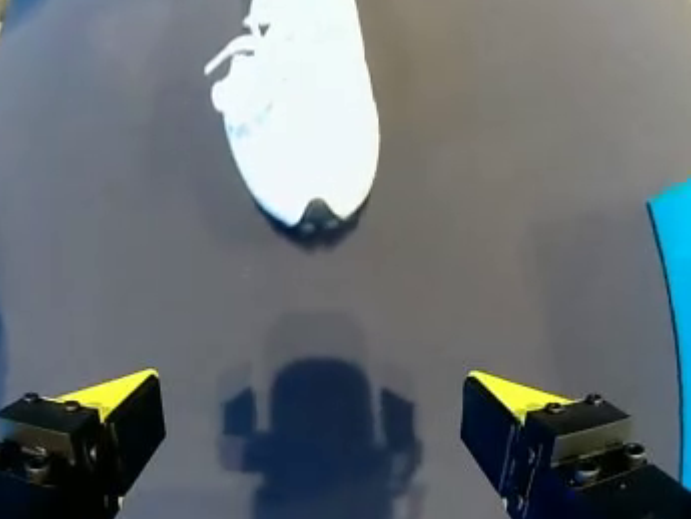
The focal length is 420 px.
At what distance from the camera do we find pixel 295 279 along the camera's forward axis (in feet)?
0.947

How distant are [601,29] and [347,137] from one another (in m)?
0.357

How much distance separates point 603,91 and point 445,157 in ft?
0.660

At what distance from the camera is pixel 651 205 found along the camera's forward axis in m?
0.312

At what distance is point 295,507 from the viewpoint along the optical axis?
259 mm

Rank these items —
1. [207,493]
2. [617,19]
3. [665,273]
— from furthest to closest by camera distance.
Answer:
1. [617,19]
2. [665,273]
3. [207,493]

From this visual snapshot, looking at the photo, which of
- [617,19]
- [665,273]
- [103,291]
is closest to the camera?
[103,291]

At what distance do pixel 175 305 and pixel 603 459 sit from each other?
0.273m

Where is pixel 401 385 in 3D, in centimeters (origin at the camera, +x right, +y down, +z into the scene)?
(3.9, 8.7, 27.9)

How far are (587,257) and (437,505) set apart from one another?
0.223 metres

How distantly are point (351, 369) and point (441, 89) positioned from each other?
232 millimetres

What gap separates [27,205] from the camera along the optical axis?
28.5 centimetres

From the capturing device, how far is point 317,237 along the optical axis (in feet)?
0.966

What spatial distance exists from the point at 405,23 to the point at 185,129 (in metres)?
0.216

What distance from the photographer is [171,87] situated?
311 mm

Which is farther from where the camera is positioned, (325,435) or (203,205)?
(203,205)

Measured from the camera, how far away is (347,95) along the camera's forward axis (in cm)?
24.3

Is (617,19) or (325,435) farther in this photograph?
(617,19)

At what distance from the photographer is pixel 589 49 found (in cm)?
34.6

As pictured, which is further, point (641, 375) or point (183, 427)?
point (641, 375)

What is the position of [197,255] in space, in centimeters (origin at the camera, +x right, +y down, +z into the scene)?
(-10.5, -0.2, 28.7)

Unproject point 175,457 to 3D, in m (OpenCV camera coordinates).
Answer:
(-0.118, 0.144, 0.259)

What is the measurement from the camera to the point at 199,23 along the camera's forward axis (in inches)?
12.81
